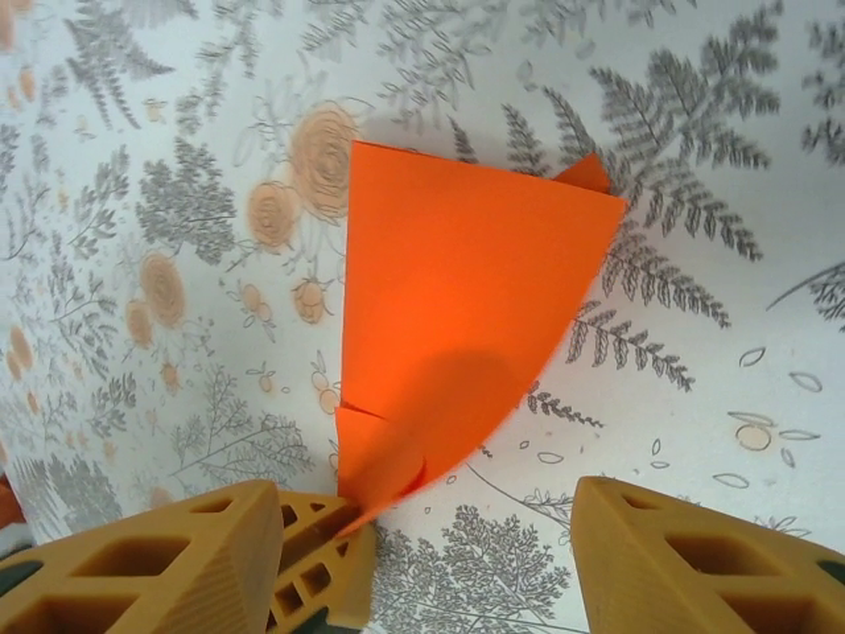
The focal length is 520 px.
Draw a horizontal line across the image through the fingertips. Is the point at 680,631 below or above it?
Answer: The point at 680,631 appears below the fingertips in the image.
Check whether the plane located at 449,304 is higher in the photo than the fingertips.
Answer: Yes.
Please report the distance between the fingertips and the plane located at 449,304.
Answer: Around 3.2 inches to the plane located at 449,304.
